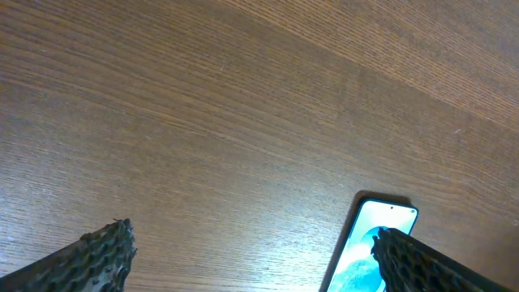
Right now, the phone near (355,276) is 26.0 cm from the gripper tips.
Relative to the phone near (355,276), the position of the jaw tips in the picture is higher.
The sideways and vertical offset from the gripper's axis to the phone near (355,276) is 11.0 cm to the right and 19.3 cm down.
